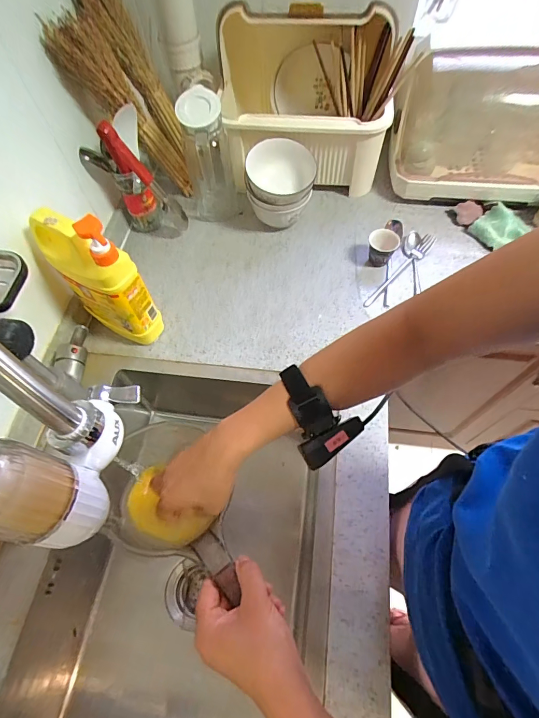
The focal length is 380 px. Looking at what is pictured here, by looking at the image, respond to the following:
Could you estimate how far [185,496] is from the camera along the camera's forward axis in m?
0.396

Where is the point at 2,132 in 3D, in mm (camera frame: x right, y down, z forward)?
(-389, -330, 554)

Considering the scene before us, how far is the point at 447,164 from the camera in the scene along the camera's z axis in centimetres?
79.9

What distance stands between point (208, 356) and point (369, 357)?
35.4cm

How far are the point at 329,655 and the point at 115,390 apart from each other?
398 millimetres

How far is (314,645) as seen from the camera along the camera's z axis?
0.463 meters

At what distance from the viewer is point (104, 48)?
571 millimetres

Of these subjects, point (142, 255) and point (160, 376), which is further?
point (142, 255)

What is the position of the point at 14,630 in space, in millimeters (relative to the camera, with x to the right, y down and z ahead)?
(-317, 338, 473)

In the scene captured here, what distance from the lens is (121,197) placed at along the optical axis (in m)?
0.718

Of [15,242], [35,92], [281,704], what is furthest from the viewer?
[15,242]

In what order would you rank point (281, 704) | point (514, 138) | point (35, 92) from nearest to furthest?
point (281, 704)
point (35, 92)
point (514, 138)

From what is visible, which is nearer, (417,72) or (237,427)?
(237,427)

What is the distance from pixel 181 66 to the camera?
755mm

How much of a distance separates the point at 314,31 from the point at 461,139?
347 mm

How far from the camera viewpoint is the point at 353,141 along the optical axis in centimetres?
71.8

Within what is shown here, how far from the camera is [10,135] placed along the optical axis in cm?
55.9

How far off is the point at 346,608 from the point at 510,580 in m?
0.301

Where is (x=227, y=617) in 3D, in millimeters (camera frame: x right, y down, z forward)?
(-38, 233, 344)

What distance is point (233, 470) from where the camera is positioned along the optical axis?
1.229 feet

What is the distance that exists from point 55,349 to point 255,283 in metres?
0.358

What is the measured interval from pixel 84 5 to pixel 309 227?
19.19 inches

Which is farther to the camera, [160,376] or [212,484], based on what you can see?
[160,376]
